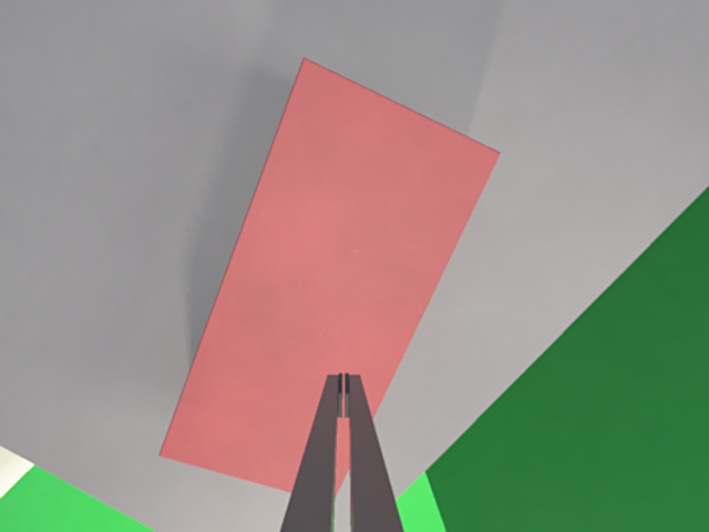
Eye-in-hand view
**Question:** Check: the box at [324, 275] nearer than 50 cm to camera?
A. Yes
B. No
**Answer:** A

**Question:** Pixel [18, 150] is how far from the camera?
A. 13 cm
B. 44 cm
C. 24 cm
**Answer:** C

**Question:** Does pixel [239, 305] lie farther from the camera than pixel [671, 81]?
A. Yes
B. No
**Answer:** B

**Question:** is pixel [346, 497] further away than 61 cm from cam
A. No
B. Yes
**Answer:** A

